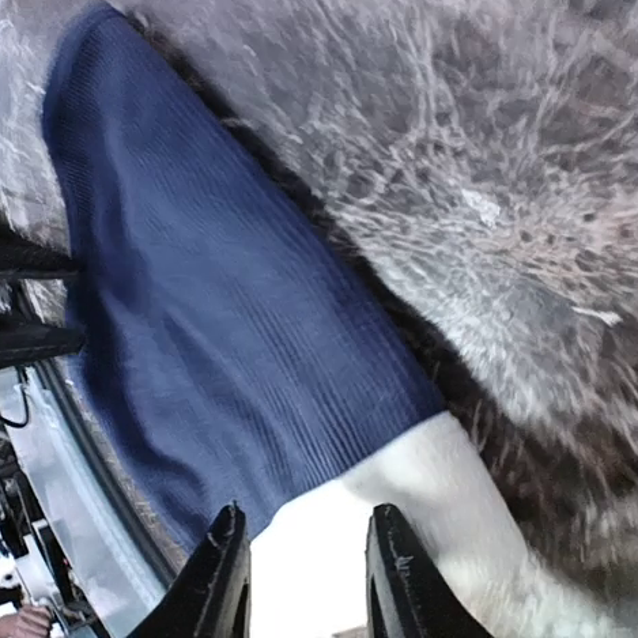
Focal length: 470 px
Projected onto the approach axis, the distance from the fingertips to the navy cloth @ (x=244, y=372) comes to 0.047 meters.
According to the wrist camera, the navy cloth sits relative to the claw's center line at 0.016 meters up.
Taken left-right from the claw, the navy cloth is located 0.018 meters to the left.
